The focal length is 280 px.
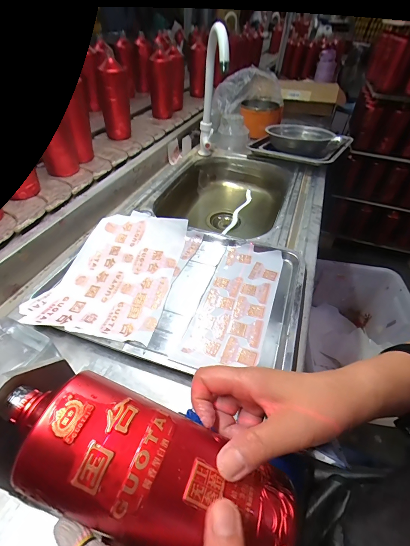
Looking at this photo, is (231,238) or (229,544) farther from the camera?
(231,238)

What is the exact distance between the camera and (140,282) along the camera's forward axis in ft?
1.545

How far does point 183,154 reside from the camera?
0.915 m

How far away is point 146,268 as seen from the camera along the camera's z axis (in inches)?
19.58

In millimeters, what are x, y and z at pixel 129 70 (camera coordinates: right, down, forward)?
(-330, -888, 1230)

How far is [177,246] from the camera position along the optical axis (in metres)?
0.546

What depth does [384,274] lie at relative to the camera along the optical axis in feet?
3.988

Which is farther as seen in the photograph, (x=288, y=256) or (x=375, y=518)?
(x=288, y=256)

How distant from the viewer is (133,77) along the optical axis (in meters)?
1.267

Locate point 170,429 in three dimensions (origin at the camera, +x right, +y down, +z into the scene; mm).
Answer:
(-25, 110, 197)

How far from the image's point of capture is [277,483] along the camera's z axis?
0.195m

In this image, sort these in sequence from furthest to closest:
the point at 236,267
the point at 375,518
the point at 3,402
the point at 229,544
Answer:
the point at 236,267 → the point at 375,518 → the point at 3,402 → the point at 229,544

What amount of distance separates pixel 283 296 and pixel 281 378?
0.817 ft

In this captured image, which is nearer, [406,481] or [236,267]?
[406,481]

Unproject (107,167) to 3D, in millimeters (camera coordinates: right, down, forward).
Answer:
(-252, -275, 730)

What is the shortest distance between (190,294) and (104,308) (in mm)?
133

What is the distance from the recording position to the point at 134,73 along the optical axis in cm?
127.3

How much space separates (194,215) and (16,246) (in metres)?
0.563

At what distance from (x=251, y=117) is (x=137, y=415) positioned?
1.037m

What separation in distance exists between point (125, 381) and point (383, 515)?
0.285m

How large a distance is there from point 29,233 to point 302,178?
27.82 inches

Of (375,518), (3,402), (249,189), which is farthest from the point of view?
(249,189)

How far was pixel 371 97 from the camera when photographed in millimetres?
1549
